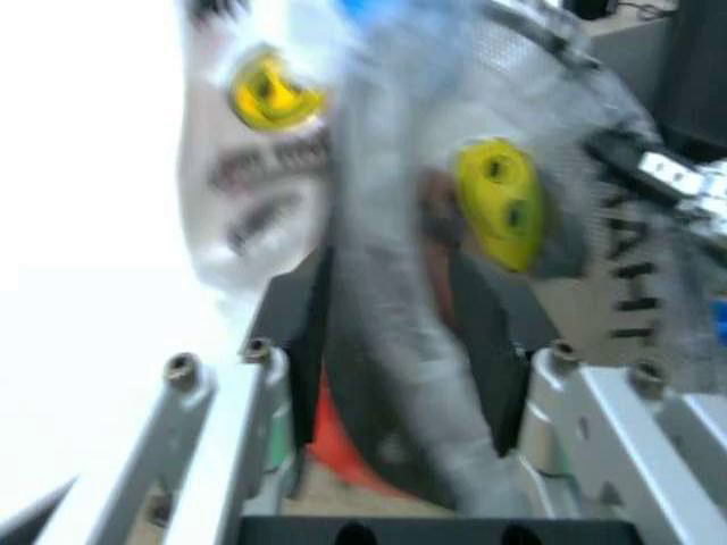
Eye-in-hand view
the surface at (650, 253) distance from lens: 24.1 centimetres
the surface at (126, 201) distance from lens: 40.1 centimetres
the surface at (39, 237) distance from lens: 37.3 centimetres
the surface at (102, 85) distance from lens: 35.2 centimetres
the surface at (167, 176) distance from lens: 41.2 centimetres
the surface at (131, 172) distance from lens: 39.2 centimetres
